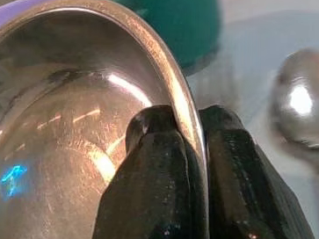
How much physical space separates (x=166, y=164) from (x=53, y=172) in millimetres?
90

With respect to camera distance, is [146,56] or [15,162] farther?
[15,162]

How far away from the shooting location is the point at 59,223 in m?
0.132

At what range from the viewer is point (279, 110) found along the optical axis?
0.182 m

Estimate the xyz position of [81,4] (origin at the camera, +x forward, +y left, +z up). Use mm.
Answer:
(113, 25, 37)

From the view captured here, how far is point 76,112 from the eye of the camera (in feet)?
0.482

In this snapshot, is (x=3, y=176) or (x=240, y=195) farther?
(x=3, y=176)

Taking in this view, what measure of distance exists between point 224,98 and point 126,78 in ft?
0.302

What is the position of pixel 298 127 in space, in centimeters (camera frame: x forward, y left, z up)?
(16.9, -6.5, -0.4)

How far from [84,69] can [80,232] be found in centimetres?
6.4

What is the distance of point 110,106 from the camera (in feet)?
0.451

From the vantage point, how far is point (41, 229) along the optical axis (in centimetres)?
13.6

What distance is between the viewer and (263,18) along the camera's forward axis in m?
0.282

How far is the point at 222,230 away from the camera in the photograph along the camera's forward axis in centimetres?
6.2

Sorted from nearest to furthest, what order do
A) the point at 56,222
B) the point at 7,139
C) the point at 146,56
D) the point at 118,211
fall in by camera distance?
1. the point at 118,211
2. the point at 146,56
3. the point at 56,222
4. the point at 7,139

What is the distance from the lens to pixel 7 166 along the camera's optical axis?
0.162 metres

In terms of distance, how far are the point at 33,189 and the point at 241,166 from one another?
10.7 centimetres

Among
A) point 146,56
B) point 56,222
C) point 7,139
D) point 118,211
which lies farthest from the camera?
point 7,139

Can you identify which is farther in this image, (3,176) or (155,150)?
(3,176)

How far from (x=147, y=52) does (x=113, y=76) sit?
0.048 m

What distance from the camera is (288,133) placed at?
172 millimetres

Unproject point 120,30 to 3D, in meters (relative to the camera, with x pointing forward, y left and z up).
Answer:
(0.105, 0.012, 0.027)

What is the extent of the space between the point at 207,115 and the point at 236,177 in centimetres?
2.3
